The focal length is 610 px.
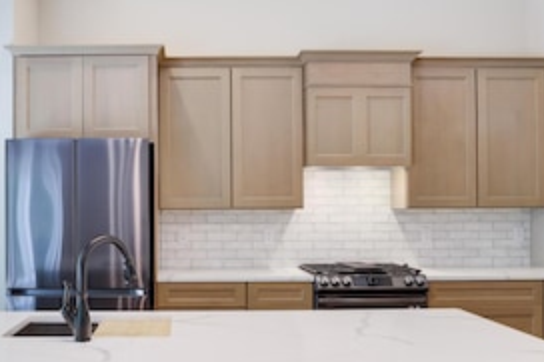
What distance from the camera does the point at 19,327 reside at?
84.1 inches

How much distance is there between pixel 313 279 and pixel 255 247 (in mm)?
698

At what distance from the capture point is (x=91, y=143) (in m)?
3.57

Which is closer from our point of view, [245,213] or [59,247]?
[59,247]

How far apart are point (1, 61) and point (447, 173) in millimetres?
3147

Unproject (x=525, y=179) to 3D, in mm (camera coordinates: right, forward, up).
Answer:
(1755, 4611, 7)

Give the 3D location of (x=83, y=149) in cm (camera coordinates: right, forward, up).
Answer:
(-114, 356, 19)

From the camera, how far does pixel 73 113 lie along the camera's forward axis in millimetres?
3861

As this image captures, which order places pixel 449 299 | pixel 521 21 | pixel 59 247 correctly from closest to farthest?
pixel 59 247 → pixel 449 299 → pixel 521 21

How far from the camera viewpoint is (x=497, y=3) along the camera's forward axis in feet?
16.2

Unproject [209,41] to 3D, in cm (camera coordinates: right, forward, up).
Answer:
(-49, 460, 105)

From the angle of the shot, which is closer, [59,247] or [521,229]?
[59,247]

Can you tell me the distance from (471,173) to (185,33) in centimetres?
230

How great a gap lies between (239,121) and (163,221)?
93 cm

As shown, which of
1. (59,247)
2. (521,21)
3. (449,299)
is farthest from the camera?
(521,21)

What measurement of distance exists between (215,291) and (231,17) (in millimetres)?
2067

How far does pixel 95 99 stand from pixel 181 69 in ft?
2.12

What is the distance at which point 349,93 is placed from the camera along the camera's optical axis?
4.33 m

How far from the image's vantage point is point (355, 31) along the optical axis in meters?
4.78

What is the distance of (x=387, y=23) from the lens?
4820 millimetres

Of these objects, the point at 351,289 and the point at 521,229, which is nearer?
the point at 351,289

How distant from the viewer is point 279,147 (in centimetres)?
429

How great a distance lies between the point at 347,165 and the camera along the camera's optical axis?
14.2 ft
